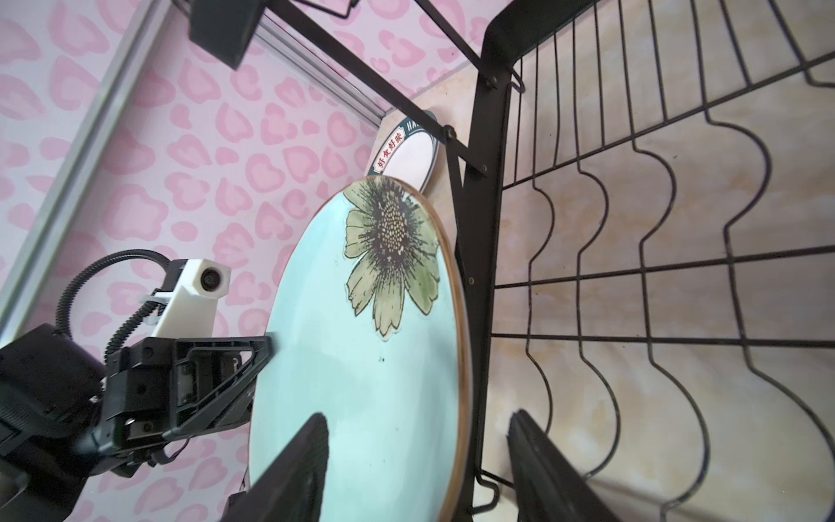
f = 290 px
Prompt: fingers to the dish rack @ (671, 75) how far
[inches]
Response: 10.5

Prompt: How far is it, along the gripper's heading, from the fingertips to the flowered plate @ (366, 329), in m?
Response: 0.076

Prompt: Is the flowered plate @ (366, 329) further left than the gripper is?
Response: yes

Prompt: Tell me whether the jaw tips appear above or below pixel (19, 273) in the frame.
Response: below

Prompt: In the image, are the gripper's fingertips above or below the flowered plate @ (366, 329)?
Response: below

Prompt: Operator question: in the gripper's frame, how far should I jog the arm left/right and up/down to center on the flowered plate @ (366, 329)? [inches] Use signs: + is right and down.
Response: (-1.0, 0.9)

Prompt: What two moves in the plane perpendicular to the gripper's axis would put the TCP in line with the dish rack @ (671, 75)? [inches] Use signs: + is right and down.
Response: (7.0, -4.2)

